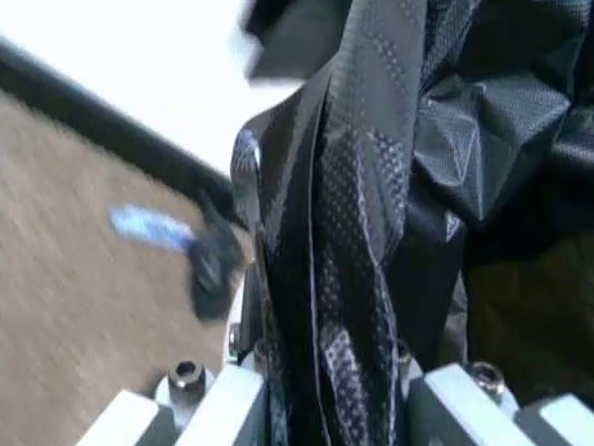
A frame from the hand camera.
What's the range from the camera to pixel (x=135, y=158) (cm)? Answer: I'd say 47.1 cm.
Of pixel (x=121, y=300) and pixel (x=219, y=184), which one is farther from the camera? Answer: Pixel (x=219, y=184).
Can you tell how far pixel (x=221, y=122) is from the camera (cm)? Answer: Pixel (x=221, y=122) sits about 44.7 cm away.
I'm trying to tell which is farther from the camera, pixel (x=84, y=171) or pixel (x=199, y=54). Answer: Probably pixel (x=84, y=171).
